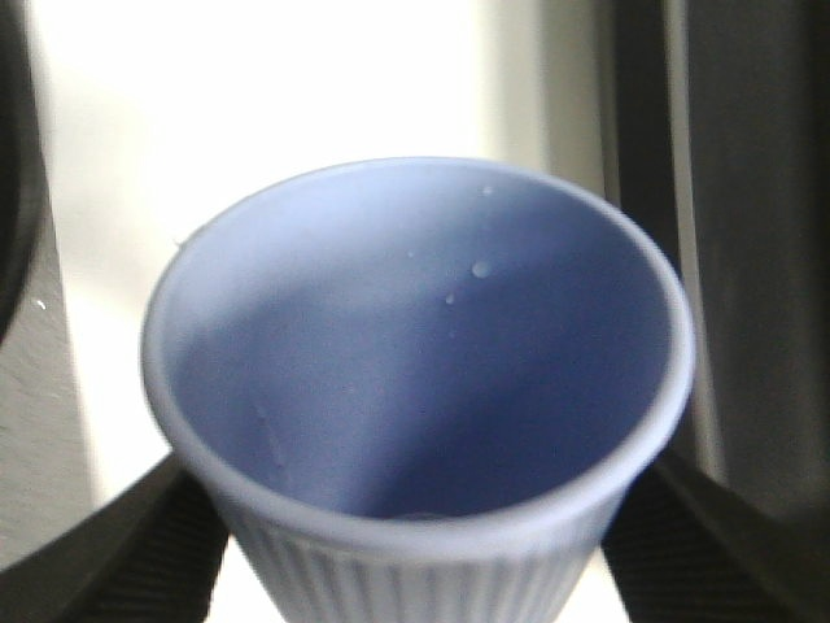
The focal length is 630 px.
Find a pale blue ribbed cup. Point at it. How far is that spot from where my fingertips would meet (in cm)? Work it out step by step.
Where the fingertips would meet: at (423, 470), depth ≈ 11.7 cm
Pale blue ribbed cup: at (419, 362), depth ≈ 13.8 cm
Ahead = object depth − fingertip depth = 13.8 − 11.7 = 2.1 cm
Right of the fingertips ≈ -0.1 cm
Down from the fingertips ≈ -1.8 cm
Distance = √(ahead² + right² + down²) = √(2.1² + (-0.1)² + (-1.8)²) = 2.8 cm
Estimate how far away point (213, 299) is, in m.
0.102
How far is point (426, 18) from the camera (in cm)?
33.7
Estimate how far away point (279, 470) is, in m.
0.128
